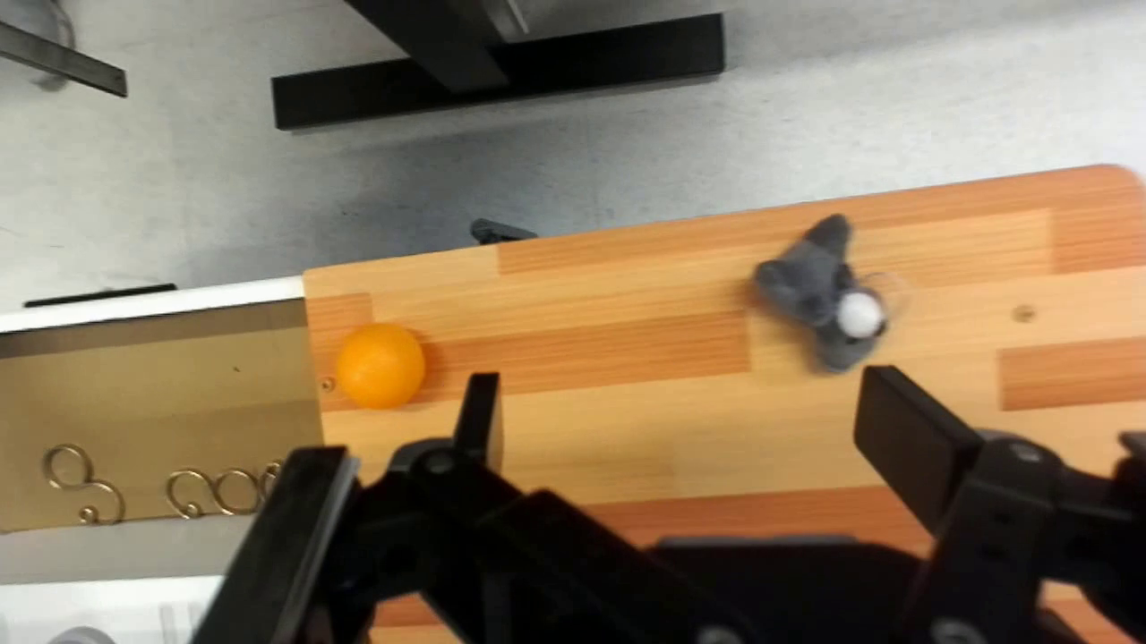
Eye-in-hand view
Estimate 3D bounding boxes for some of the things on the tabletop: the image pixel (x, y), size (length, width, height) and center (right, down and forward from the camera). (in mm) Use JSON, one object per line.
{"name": "orange ball", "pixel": [380, 366], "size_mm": [41, 40, 21], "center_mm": [-95, 21, 330]}

